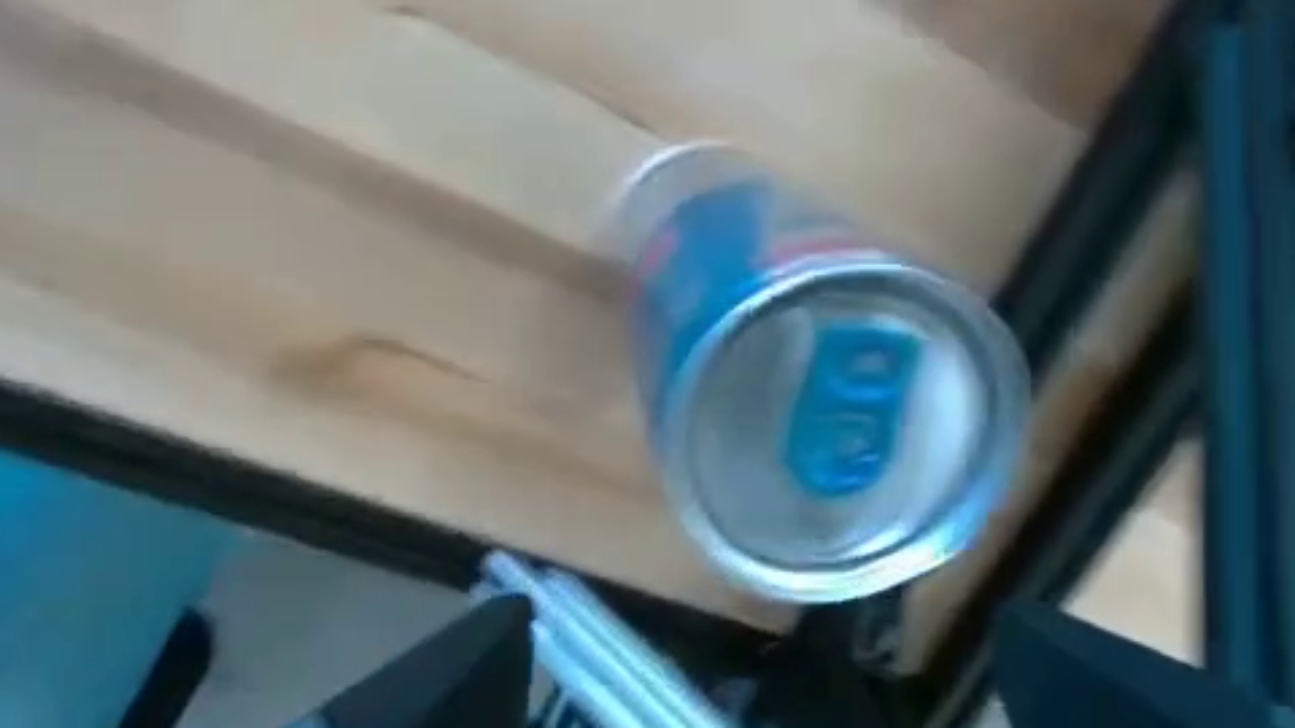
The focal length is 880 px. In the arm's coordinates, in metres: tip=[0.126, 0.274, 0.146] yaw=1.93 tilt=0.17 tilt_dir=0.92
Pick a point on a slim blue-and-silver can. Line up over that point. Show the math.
Slim blue-and-silver can: at (832, 370)
Going straight down, the gripper lands at: (755, 517)
Error right in the image ≈ 0.010 m
Error up in the image ≈ 0.024 m
Image right, in the arm's axes = (cos(yaw), sin(yaw)) = (cos(1.93), sin(1.93)) = (-0.352, 0.936)
Image up, in the arm's axes = (-sin(yaw), cos(yaw)) = (-0.936, -0.352)
Move = error right × image right + error up × image up = 0.010 × (-0.352, 0.936) + 0.024 × (-0.936, -0.352) = (-0.026, 0.001) m
Target = tip + move = (0.126, 0.274) + (-0.026, 0.001) = (0.100, 0.275) m
Distance to move = √((-0.026)² + 0.001²) = 0.026 m
Lined up already (within 0.02 m)? 0.026 ≥ 0.02, so no
